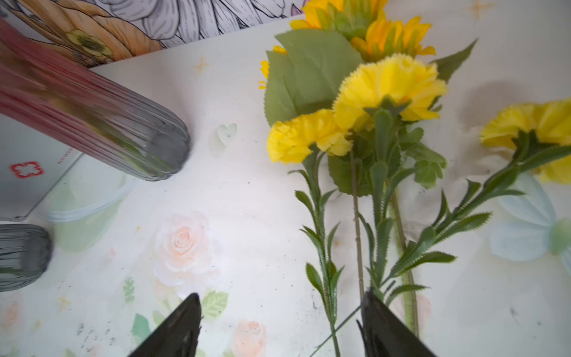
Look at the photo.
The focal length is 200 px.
you're the gripper. is the stem at (354,170) less than 3 inches from your fingertips?
no
